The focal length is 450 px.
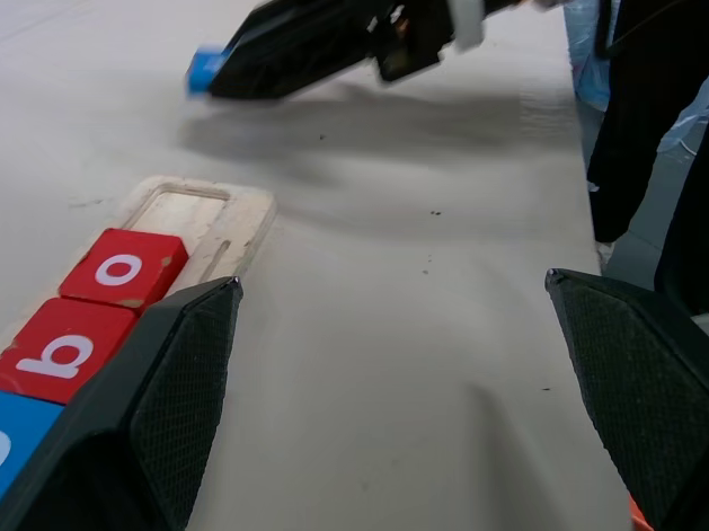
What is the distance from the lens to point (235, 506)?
104mm

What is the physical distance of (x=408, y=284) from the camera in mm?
154

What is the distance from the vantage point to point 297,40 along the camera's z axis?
0.174 m

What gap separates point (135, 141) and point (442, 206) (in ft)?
0.506

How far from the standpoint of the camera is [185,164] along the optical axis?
0.673ft

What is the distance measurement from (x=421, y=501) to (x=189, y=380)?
0.067 m

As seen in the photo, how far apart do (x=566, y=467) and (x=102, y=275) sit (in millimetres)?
149

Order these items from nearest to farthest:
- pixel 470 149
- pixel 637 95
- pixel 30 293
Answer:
pixel 30 293 < pixel 470 149 < pixel 637 95

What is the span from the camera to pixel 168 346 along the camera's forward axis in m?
0.068

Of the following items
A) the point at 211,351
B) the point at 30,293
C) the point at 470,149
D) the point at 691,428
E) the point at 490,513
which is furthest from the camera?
the point at 470,149

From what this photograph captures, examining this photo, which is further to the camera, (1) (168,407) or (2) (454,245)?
(2) (454,245)

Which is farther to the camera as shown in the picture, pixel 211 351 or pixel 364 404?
pixel 364 404

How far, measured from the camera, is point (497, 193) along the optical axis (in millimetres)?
188

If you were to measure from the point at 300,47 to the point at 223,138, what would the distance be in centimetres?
6.4

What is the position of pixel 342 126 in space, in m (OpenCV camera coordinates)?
(-0.006, -0.070, 0.224)

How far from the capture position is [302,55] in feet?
0.595

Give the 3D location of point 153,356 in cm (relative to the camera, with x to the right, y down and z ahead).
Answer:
(-2.9, 1.3, 6.5)

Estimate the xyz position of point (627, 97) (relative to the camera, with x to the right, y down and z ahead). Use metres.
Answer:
(0.532, -0.329, 0.850)

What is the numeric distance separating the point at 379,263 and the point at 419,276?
1.6cm

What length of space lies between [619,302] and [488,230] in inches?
3.86

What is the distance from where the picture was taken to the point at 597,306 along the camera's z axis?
8.3cm

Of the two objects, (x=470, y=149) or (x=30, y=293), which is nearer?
(x=30, y=293)

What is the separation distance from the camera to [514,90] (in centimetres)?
25.3
